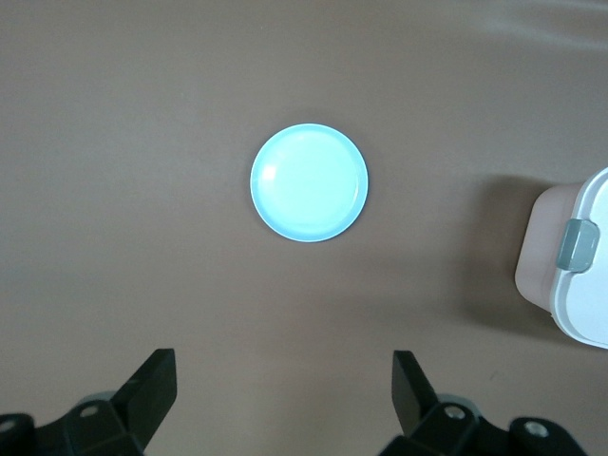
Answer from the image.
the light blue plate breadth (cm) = 18
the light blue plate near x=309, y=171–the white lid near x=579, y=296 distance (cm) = 41
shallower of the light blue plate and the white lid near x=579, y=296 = white lid
